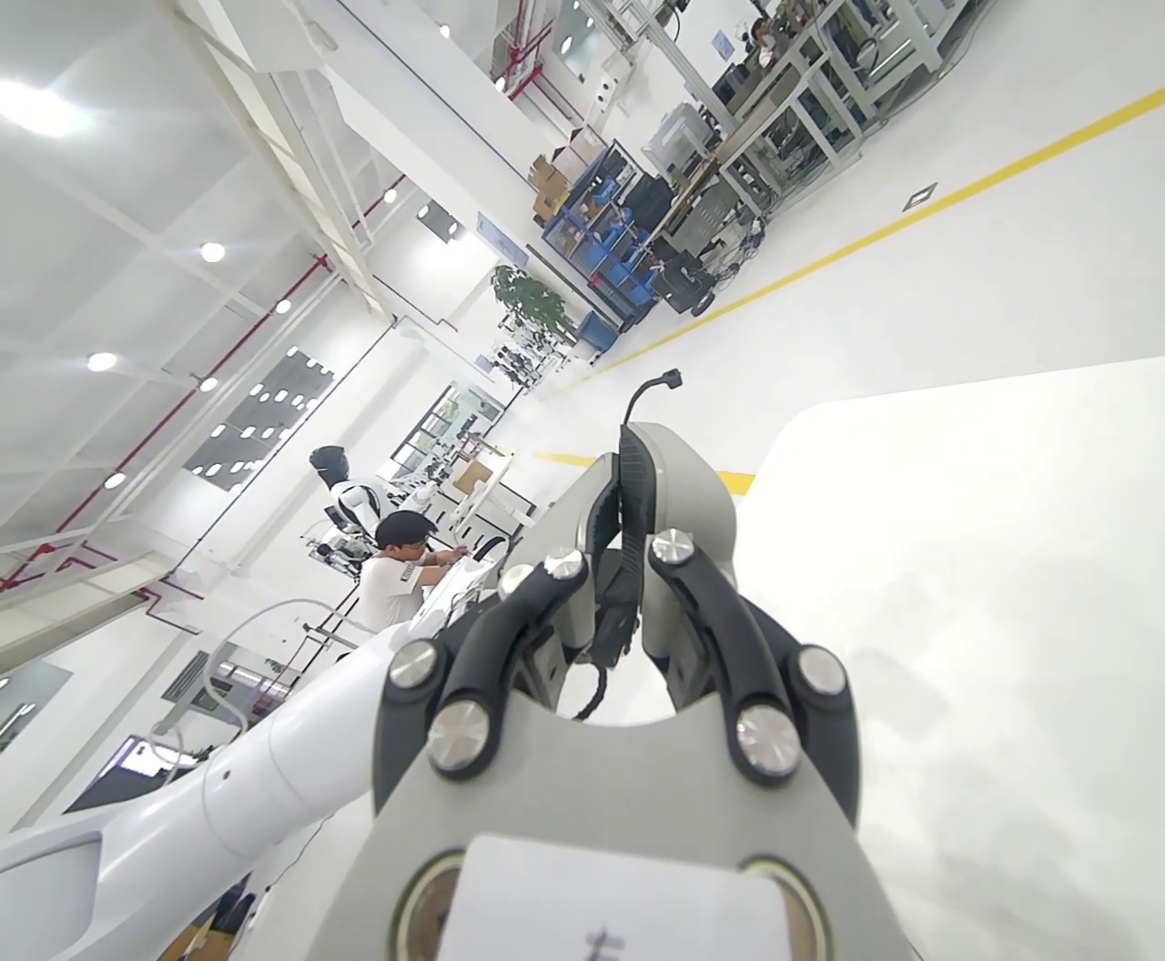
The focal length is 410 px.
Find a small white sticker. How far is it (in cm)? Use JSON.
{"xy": [528, 899], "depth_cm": 4.4}
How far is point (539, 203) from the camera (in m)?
4.601
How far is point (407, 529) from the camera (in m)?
1.865
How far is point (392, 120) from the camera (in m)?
4.024
